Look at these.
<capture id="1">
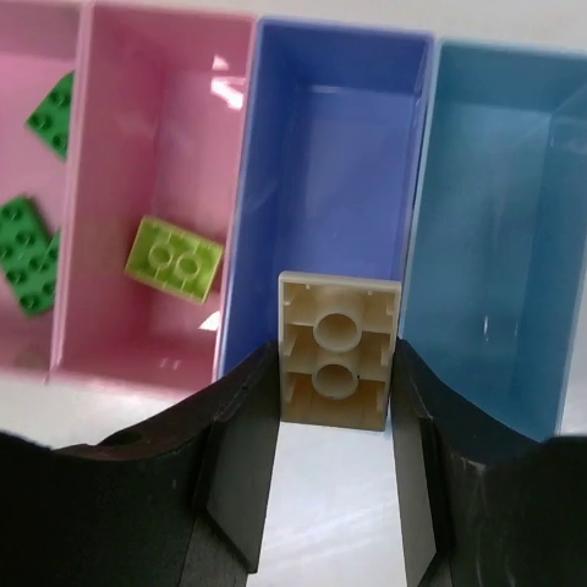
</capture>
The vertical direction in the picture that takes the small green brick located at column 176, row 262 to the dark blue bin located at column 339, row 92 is up.
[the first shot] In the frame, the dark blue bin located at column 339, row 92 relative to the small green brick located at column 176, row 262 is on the right.
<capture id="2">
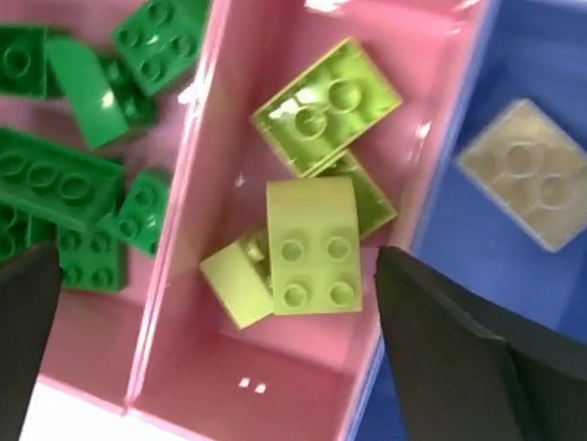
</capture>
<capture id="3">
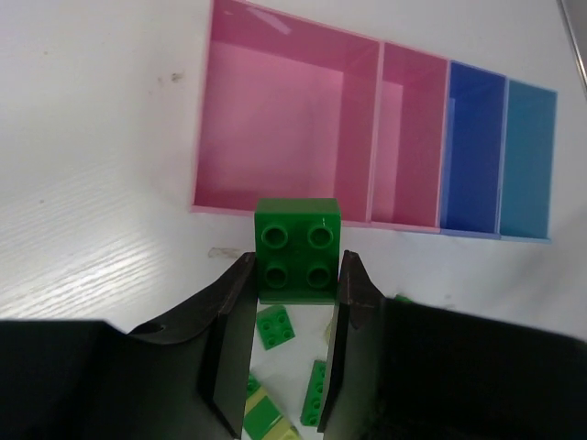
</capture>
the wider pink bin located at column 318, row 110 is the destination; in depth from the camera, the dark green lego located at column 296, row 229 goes farther
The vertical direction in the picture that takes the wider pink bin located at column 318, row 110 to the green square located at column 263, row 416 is down.
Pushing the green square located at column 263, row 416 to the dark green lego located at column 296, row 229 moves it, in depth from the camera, closer
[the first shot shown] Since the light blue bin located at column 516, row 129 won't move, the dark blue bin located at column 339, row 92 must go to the right in the image to meet it.
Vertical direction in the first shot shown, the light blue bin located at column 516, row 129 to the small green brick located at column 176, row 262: down.
